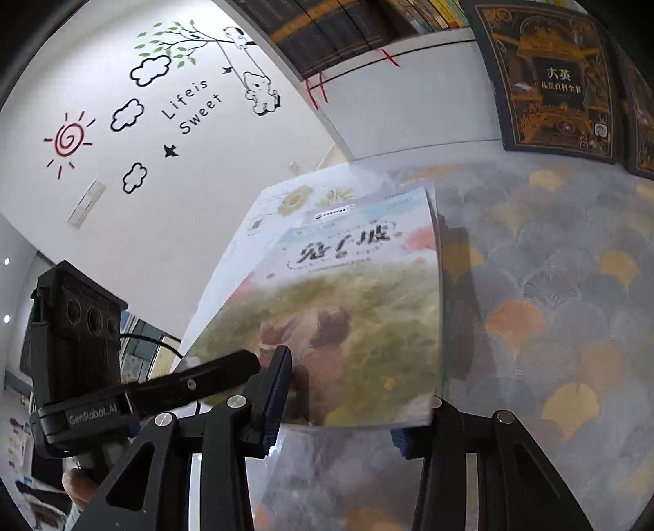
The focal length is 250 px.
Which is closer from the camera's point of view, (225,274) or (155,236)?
(225,274)

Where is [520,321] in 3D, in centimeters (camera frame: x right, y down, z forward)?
(15.7, 2.6, 16.3)

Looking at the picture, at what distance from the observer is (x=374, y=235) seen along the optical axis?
0.19 metres

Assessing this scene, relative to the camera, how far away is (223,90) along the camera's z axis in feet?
3.91

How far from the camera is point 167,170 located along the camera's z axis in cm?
105.6

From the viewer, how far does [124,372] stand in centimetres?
103.4

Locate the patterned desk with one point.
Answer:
[552,306]

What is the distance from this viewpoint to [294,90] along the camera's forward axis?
1626 mm

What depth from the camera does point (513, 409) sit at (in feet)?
0.44

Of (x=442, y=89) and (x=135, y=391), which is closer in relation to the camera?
(x=135, y=391)

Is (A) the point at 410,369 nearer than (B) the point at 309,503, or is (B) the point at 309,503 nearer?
(A) the point at 410,369

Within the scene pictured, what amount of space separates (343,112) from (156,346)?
142.2 centimetres

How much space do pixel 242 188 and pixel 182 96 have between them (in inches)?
30.57

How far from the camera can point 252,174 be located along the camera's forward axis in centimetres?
148.6

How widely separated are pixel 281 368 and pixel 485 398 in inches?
6.18

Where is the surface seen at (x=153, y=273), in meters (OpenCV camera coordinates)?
(-0.910, -0.084, 1.081)

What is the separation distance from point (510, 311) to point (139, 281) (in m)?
1.41

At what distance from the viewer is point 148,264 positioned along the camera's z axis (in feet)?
3.45
